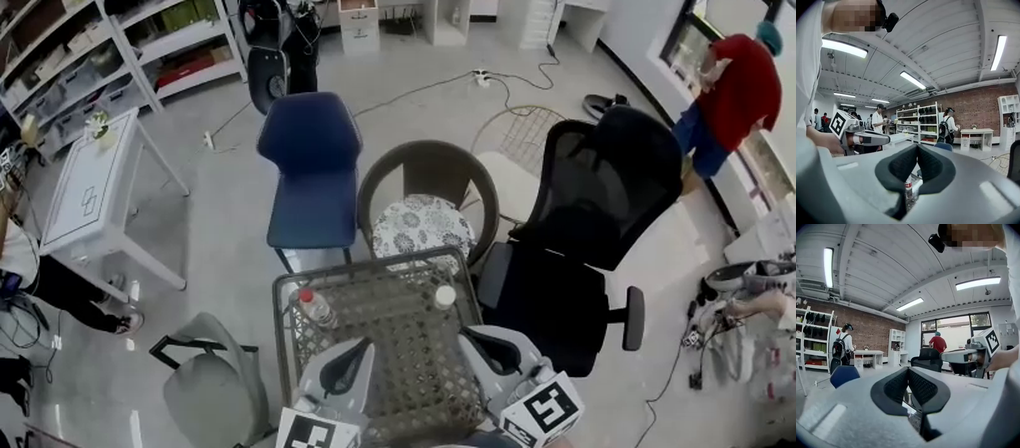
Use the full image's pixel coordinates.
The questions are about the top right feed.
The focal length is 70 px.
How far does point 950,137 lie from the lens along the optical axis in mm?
1372

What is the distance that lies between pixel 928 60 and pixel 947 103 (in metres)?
2.16

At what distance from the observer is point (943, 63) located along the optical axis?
1527 mm

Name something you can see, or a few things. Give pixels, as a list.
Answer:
- bottle (907, 186)

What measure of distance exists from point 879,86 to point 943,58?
9.153 feet

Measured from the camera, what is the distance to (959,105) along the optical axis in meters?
2.41

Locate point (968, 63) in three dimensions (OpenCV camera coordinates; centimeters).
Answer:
(185.7, -155.2, 125.8)

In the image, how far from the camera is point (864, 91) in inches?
137.83

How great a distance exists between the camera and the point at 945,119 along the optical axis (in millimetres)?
1604

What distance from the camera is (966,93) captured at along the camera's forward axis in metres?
2.17

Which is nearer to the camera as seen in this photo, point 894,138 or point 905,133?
point 894,138

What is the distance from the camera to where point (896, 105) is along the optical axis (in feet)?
18.02

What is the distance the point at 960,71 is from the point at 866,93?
4.91 meters

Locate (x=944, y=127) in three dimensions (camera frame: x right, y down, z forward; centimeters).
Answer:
(89.8, 38.0, 142.9)

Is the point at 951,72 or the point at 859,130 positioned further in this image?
the point at 951,72

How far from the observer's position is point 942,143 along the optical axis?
0.96 metres

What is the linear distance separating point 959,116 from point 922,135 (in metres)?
2.10
